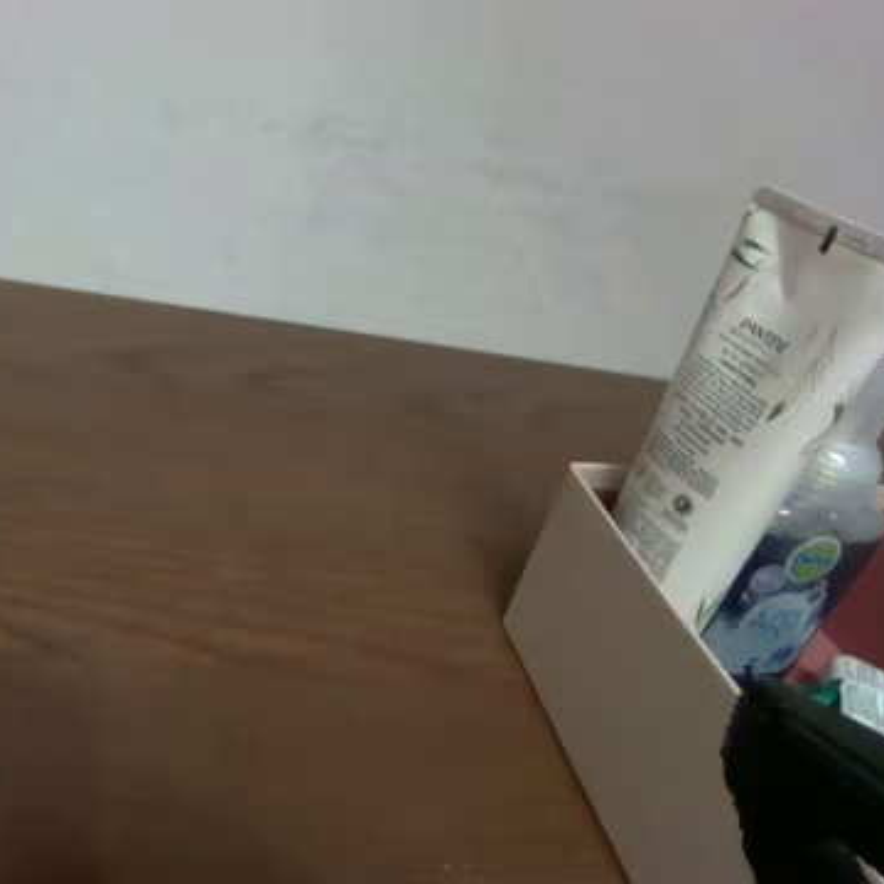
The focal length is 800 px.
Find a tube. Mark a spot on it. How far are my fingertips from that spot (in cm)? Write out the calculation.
Where the fingertips would meet: pixel (323, 726), depth ≈ 9.5 cm
Tube: pixel (826, 283), depth ≈ 24.4 cm
Ahead = object depth − fingertip depth = 24.4 − 9.5 = 14.9 cm
Right of the fingertips ≈ 15.3 cm
Down from the fingertips ≈ -8.3 cm
Straight-line distance = √(ahead² + right² + down²) = √(14.9² + 15.3² + (-8.3)²) = 22.9 cm
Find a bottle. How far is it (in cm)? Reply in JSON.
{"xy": [814, 551], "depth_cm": 31.4}
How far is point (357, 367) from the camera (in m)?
0.576
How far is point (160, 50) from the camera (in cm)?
50.1
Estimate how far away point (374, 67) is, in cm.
52.1
